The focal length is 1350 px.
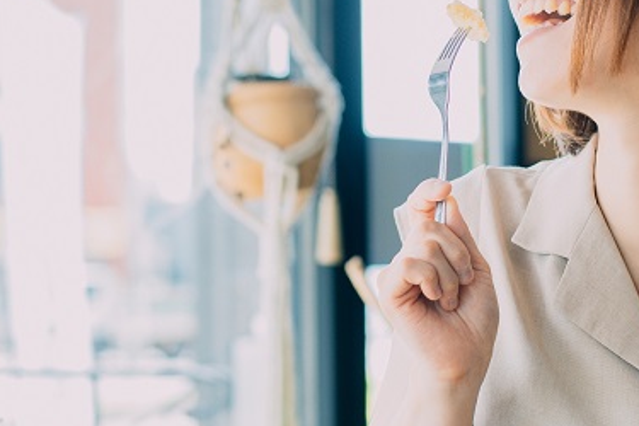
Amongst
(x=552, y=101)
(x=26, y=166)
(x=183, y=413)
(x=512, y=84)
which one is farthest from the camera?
(x=512, y=84)

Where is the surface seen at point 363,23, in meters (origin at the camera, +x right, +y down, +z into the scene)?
(0.09, -0.38, 2.67)

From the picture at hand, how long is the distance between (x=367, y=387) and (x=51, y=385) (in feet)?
2.58

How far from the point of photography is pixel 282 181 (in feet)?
6.96

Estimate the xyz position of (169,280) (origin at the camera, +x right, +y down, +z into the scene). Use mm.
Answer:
(-254, 114, 2340)

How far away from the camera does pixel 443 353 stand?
1092mm

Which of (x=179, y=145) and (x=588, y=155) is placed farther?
(x=179, y=145)

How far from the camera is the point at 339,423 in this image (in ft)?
8.70

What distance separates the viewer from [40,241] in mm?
2063

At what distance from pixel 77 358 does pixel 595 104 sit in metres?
1.23

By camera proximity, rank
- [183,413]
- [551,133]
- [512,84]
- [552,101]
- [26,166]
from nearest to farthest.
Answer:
[552,101], [551,133], [26,166], [183,413], [512,84]

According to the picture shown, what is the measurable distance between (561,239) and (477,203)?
12 cm

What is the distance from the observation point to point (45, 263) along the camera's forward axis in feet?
6.83

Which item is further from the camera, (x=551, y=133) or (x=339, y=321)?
(x=339, y=321)

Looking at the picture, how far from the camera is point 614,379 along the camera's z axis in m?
1.13

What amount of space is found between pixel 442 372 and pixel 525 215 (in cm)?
23

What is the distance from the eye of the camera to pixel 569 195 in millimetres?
1248

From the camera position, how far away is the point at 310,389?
2.65 metres

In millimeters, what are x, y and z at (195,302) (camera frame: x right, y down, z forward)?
(-218, 157, 2422)

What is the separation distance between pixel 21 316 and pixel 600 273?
43.0 inches

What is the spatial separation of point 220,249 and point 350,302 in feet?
1.01

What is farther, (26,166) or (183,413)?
(183,413)

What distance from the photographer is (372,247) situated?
266cm
